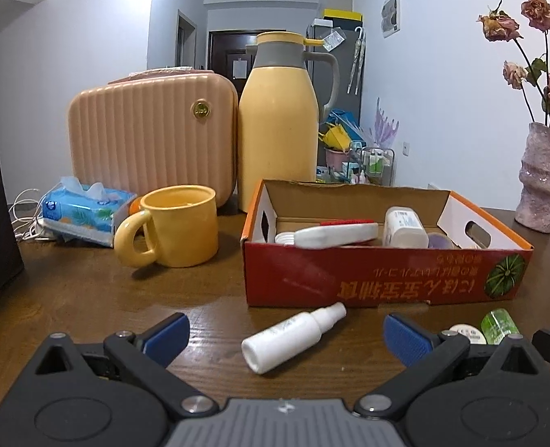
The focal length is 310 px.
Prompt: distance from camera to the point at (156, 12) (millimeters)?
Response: Looking through the camera, the point at (156, 12) is about 2228 millimeters away.

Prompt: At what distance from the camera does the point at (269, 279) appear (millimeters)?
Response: In camera coordinates, the point at (269, 279) has a depth of 274 millimeters.

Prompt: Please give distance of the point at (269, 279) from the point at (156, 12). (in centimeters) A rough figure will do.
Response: From the point at (269, 279) to the point at (156, 12) it is 306 centimeters.

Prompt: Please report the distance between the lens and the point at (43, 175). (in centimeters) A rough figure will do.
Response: The estimated depth of the point at (43, 175) from the camera is 259 centimeters.

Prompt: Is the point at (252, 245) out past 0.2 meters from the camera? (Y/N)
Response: Y

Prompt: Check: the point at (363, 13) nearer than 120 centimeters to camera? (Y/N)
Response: N

